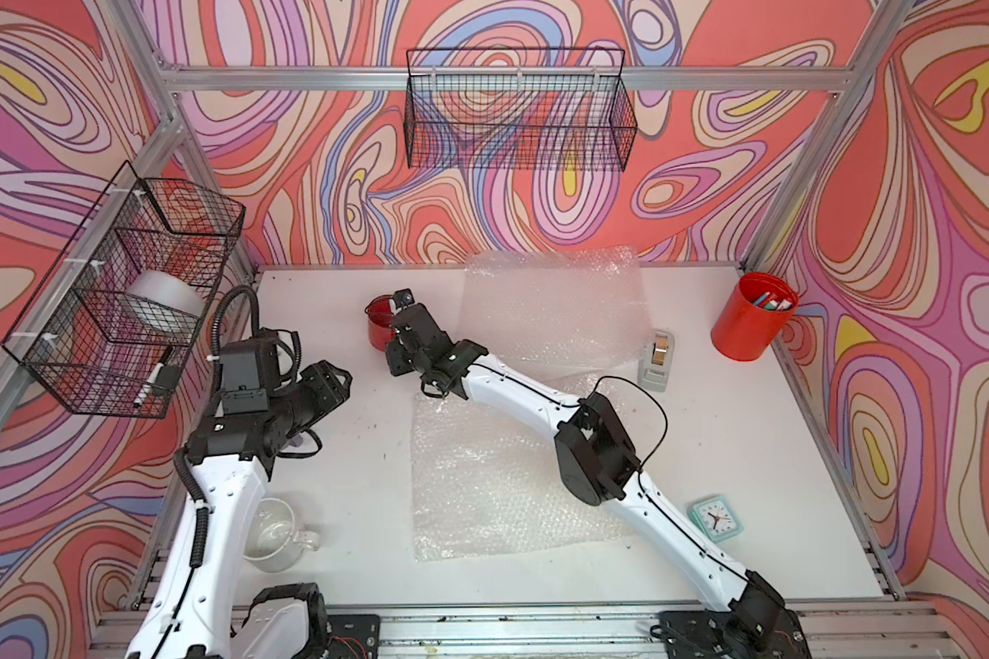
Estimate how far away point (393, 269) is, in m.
1.261
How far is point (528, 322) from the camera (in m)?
1.119
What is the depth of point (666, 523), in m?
0.673
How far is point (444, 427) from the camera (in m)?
0.968
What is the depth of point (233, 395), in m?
0.588
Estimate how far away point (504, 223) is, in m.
1.184
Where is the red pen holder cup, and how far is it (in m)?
(749, 325), 0.988 m
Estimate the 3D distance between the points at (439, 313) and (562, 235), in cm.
33.5
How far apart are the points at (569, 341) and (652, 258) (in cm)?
35.7
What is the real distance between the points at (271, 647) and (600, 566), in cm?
49.3
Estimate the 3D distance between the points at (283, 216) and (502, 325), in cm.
53.4
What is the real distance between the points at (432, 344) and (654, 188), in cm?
62.5
